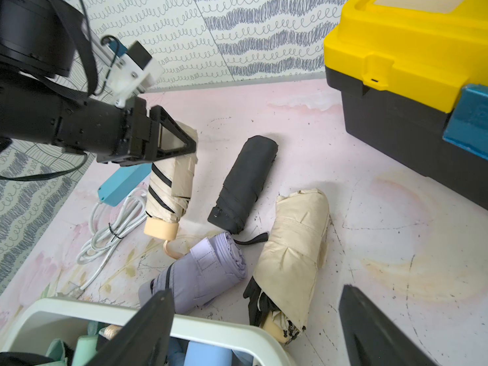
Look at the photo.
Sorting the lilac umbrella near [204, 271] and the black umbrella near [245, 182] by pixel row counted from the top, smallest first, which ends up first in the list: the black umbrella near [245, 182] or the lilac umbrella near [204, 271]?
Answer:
the black umbrella
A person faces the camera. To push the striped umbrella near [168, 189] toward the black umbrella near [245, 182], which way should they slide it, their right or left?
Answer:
left
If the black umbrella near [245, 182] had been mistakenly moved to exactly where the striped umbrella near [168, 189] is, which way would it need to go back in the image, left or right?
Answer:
right
